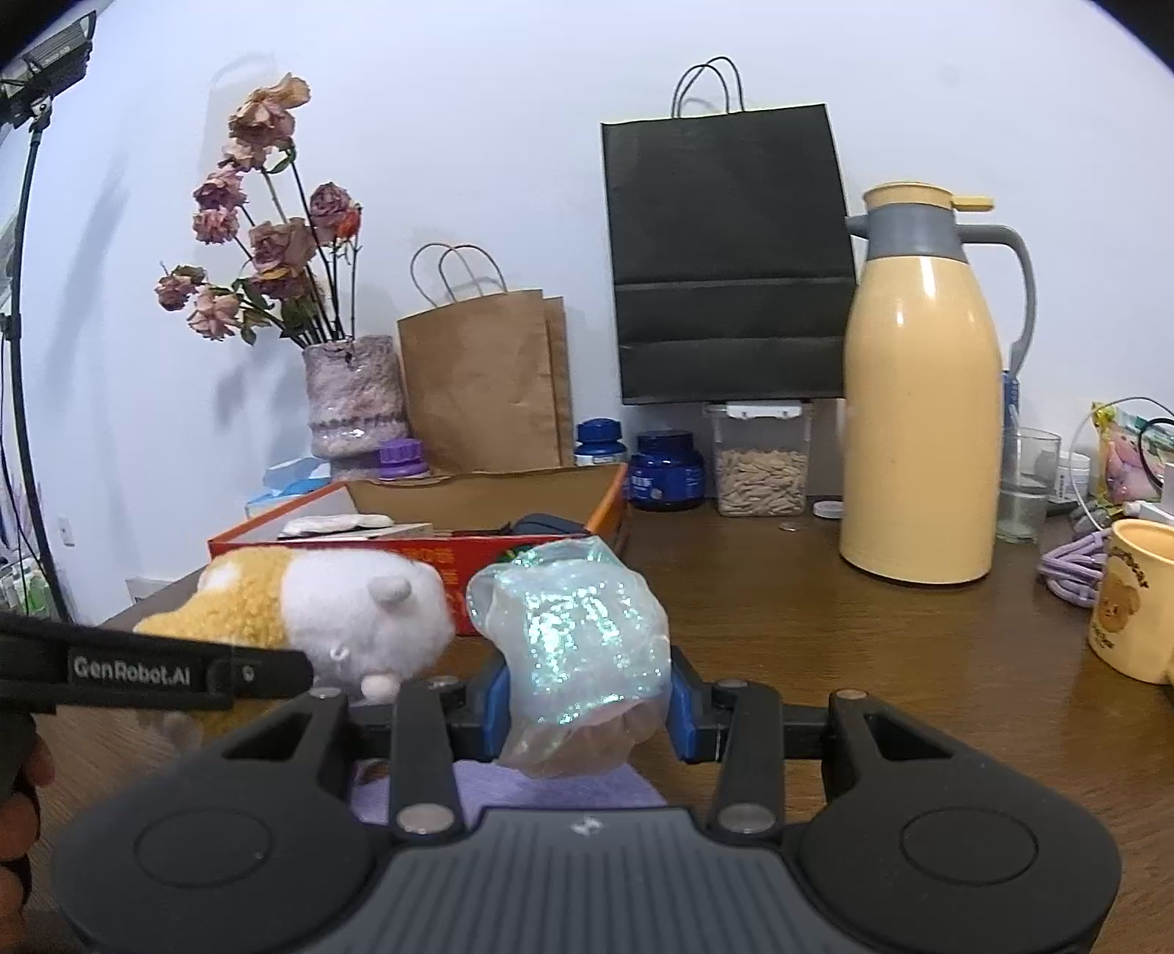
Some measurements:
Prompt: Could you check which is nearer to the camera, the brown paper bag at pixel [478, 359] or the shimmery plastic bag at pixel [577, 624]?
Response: The shimmery plastic bag, by the look of it.

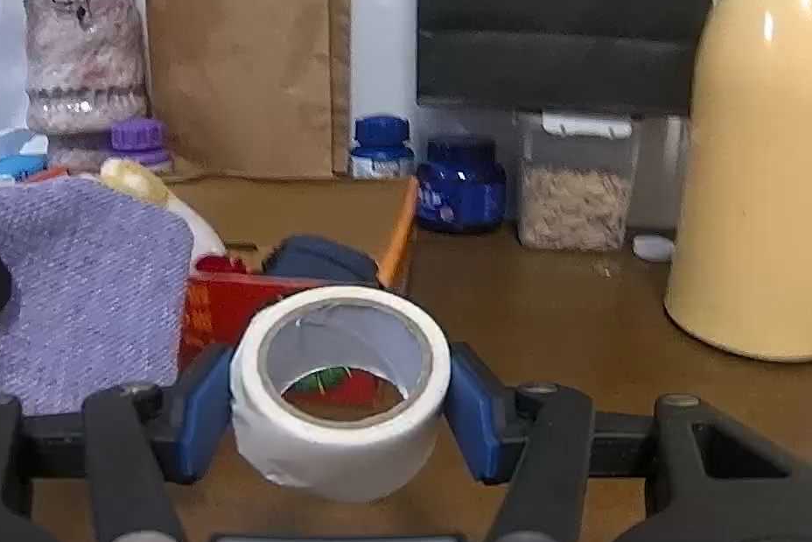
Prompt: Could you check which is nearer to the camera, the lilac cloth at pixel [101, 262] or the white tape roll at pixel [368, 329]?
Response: The white tape roll, by the look of it.

